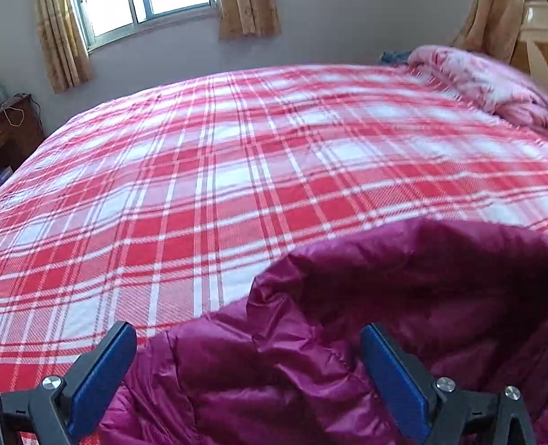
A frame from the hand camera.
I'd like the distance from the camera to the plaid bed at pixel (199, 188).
334mm

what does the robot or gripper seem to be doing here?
it seems to be handling or arranging a piece of dark purple fabric on a bed.

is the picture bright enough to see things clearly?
yes, it's fairly well lit

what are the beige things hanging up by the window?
curtains

